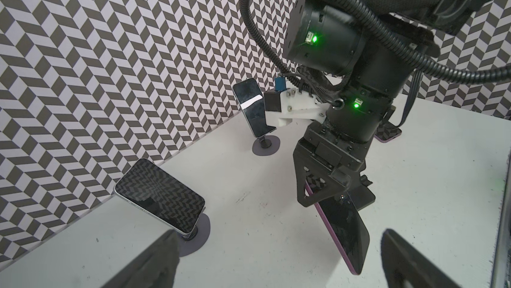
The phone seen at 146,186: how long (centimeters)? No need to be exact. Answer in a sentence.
Taking its longest dimension, the phone seen at 146,186 measures about 15 centimetres.
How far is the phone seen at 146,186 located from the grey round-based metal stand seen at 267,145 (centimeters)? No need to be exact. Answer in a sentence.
Taking depth into account, the phone seen at 146,186 and the grey round-based metal stand seen at 267,145 are 31 centimetres apart.
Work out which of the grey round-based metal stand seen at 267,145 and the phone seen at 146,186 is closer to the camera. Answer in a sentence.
Between the grey round-based metal stand seen at 267,145 and the phone seen at 146,186, the one that comes first in depth is the phone.
